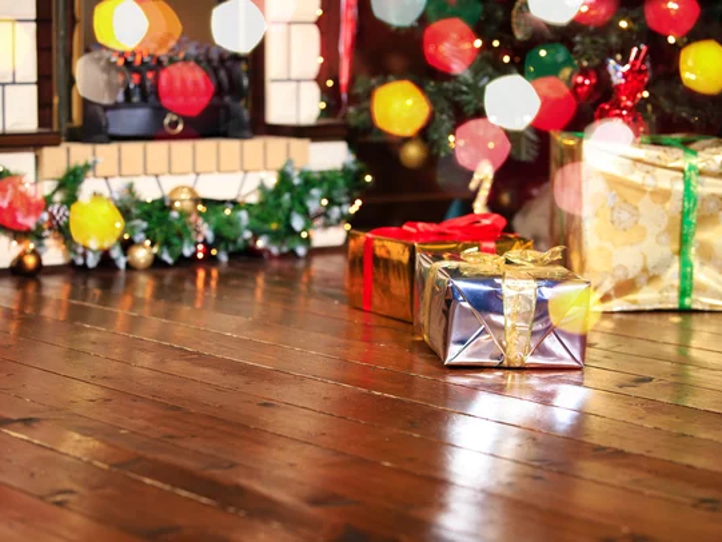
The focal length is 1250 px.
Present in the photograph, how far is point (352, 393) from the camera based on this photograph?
2666 millimetres

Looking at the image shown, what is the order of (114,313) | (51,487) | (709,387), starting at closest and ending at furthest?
(51,487) → (709,387) → (114,313)

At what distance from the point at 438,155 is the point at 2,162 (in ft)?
6.17

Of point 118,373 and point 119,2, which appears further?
point 119,2

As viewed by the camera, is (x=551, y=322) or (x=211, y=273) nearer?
(x=551, y=322)

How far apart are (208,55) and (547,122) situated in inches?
51.9

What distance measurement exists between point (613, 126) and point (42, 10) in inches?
76.0

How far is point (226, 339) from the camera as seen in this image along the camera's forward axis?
3.21 meters

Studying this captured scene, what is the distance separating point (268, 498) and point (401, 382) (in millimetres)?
847

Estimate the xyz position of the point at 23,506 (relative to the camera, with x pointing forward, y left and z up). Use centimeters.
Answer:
(191, 51, -36)

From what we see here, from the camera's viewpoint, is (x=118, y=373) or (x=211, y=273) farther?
(x=211, y=273)

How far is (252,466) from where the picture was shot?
84.0 inches

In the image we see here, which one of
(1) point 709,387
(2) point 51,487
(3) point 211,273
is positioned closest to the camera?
(2) point 51,487

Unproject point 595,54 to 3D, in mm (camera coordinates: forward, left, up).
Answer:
(4442, -831, 768)

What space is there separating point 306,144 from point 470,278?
6.84ft

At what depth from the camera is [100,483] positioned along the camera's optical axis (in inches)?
79.8

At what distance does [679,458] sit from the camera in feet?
7.29

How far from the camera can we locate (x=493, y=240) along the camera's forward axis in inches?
138

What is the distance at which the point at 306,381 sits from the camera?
9.09 feet

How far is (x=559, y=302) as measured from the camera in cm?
288

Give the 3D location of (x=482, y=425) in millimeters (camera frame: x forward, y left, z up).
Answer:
(2429, -235, -298)

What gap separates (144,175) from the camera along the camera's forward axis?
4.52 meters

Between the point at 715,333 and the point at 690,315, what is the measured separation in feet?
0.81
